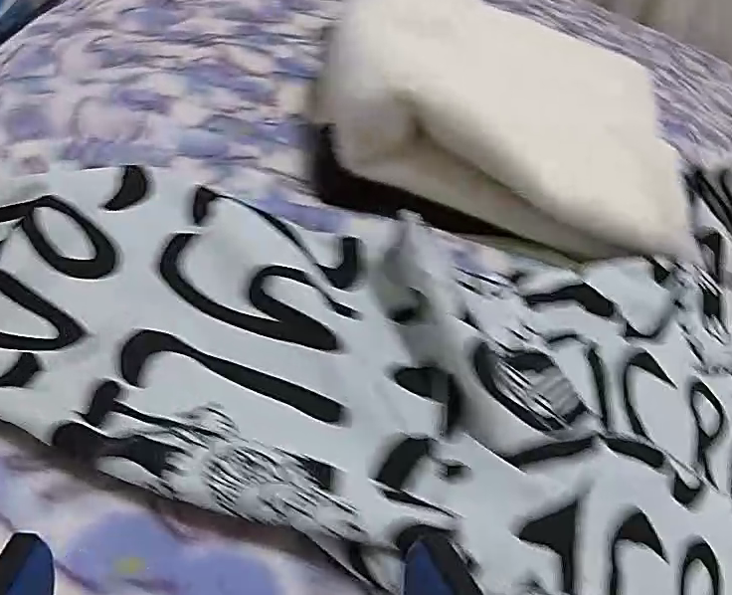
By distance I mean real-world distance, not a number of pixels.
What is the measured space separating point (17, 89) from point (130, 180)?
22.0cm

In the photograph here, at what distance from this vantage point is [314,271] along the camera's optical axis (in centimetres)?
34.7

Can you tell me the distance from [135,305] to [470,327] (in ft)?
0.568

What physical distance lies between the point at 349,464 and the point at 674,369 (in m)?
0.253

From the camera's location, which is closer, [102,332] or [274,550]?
[274,550]

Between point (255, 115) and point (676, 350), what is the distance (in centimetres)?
37.4

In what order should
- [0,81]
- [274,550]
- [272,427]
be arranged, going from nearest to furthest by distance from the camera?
[274,550]
[272,427]
[0,81]

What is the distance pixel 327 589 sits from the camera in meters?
0.231

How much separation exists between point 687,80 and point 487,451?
0.968 m

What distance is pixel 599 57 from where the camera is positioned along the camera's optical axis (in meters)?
0.546

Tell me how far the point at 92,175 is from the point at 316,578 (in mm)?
259

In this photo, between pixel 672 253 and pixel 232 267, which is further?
pixel 672 253

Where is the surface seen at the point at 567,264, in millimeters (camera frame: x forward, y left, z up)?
(437, -149, 28)

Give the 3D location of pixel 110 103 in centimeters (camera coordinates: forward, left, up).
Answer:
(45.3, 19.7, 16.4)

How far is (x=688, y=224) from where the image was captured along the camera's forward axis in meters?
0.425

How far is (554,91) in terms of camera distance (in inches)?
18.10

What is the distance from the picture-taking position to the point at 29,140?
1.312ft

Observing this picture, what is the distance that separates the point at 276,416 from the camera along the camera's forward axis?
0.282 metres

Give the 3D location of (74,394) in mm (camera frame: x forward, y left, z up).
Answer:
(243, 126, -41)

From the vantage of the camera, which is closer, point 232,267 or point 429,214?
point 232,267

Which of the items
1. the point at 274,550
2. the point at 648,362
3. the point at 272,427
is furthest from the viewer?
the point at 648,362

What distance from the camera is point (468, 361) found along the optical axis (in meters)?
0.302

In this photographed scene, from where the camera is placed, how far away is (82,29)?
55.2cm
